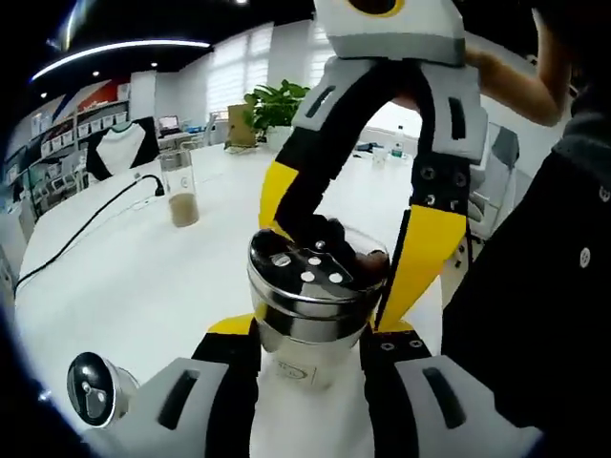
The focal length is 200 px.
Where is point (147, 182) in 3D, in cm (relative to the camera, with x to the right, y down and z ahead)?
(-52.8, -14.3, 47.2)

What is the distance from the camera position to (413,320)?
175mm

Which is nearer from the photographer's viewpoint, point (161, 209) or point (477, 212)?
point (161, 209)

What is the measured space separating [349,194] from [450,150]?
42.6cm

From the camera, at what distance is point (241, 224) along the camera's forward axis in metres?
0.310

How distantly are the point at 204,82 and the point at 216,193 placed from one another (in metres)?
4.328

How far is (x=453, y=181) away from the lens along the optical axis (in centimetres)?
5.6

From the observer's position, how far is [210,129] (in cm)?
219.8

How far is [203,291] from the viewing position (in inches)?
7.24

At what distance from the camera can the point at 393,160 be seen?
1.098m

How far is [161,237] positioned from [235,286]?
0.562ft

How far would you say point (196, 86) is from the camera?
3017 millimetres

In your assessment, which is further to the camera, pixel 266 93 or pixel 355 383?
pixel 266 93

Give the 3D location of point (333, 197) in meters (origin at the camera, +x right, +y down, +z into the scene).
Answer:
(0.048, -0.068, 0.448)

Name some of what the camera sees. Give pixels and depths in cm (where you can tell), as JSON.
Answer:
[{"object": "spare shaker", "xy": [93, 387]}, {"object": "white tabletop", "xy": [124, 277]}, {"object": "seasoning bottle", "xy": [310, 305], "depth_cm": 5.9}, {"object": "glass jar", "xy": [179, 186]}]

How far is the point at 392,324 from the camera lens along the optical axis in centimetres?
6.0

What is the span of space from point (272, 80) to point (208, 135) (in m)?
1.247

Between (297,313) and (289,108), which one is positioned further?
(289,108)
